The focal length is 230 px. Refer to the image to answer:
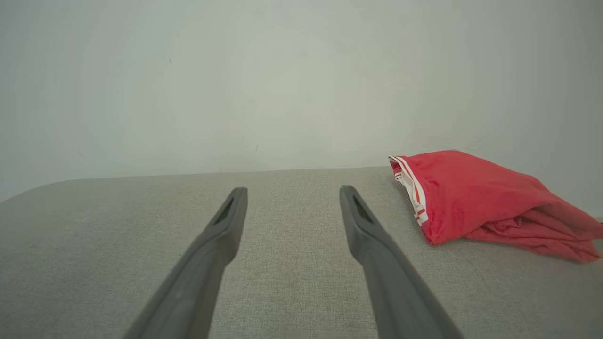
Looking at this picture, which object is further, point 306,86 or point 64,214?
point 306,86

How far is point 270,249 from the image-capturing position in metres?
0.27

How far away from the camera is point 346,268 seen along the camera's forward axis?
24.5 centimetres

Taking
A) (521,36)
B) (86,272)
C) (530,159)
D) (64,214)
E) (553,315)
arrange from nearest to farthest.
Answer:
(553,315) < (86,272) < (64,214) < (521,36) < (530,159)

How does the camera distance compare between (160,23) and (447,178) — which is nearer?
(447,178)

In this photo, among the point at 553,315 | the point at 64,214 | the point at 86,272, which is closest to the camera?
the point at 553,315

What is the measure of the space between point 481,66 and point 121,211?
0.81 m

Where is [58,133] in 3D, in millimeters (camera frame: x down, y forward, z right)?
(-164, 680, -745)

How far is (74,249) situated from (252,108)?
46.9 cm

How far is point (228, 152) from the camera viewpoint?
2.214ft

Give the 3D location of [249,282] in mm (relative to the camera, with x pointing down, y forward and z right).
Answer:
(99, 237, -52)

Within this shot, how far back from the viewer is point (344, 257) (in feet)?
0.85

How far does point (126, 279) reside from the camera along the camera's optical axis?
248 millimetres

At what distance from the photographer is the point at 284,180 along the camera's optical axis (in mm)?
443

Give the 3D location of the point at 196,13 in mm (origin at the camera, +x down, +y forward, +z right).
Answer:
(-407, 530, -245)

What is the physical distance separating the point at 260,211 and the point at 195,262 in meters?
0.28

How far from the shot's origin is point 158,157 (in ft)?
2.28

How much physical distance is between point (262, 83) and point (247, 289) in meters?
0.52

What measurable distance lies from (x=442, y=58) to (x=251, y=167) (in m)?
0.56

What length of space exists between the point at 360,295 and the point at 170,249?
0.23 m

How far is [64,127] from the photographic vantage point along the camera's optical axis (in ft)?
2.20

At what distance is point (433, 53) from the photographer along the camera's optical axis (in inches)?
21.09

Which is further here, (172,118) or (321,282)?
(172,118)
